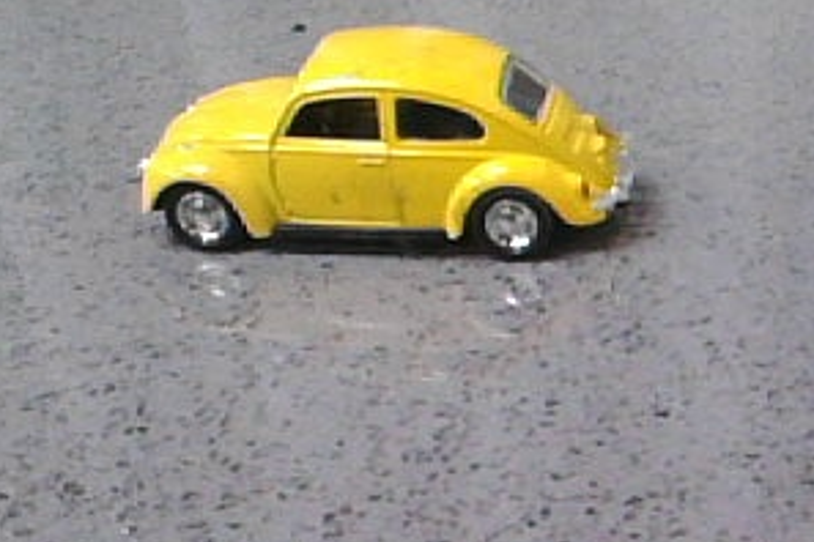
The yellow beetle located at (412, 130) appears at a camera distance of 11.4 inches.
The estimate for the length of the yellow beetle located at (412, 130) is 4.1 inches.
The breadth of the yellow beetle located at (412, 130) is about 1.8 inches.
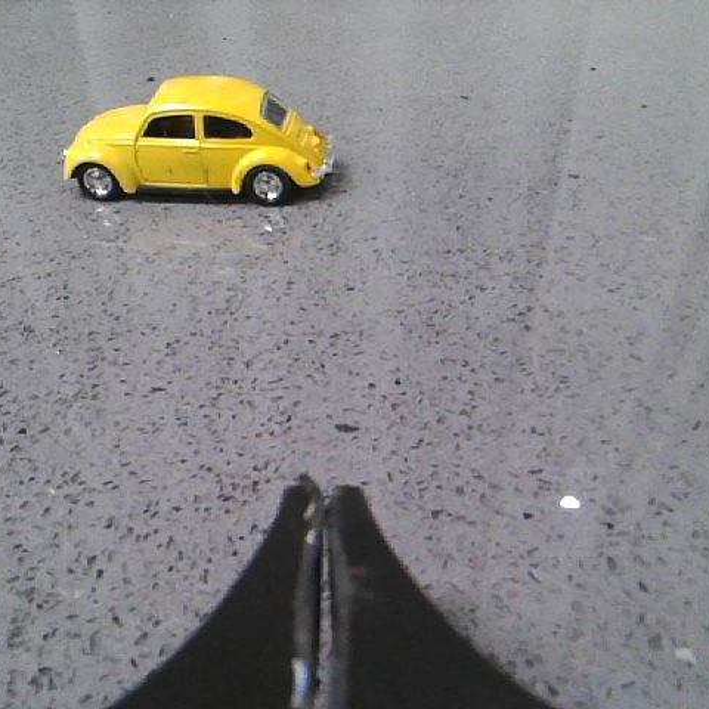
The yellow beetle located at (209, 132) appears at a camera distance of 11.2 inches.
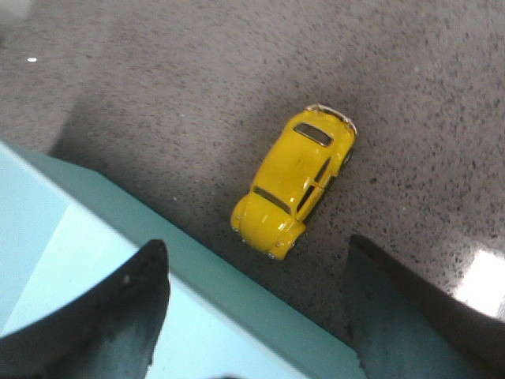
The yellow beetle located at (311, 150) appears at a camera distance of 9.2 inches.
